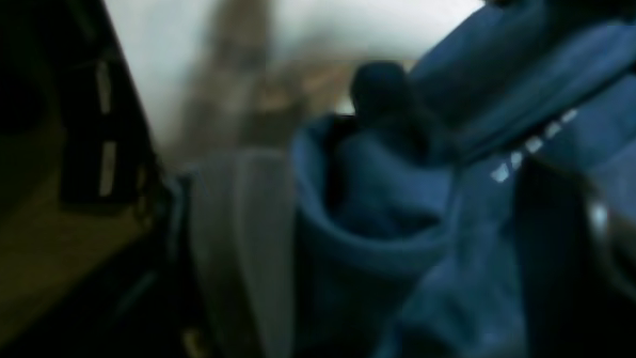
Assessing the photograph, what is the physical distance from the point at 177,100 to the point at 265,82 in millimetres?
33

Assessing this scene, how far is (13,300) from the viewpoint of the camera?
99.6 centimetres

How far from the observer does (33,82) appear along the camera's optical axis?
1091mm

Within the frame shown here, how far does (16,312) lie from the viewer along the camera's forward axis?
989mm

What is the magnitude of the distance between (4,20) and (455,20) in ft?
3.521

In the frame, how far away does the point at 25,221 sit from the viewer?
103.6 centimetres

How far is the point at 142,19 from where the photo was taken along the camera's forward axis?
0.797 feet

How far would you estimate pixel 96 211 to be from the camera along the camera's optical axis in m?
1.008

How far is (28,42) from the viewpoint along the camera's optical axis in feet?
3.631

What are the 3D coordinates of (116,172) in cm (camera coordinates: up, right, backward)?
(0.6, -30.9, -98.2)

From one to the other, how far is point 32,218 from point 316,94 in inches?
36.78

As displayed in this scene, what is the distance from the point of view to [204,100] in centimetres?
23.2

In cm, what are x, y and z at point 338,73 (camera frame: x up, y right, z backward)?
(4.0, 0.9, -23.3)

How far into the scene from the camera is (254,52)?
237 mm

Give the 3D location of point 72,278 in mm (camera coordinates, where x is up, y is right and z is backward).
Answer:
(-164, -391, -1001)
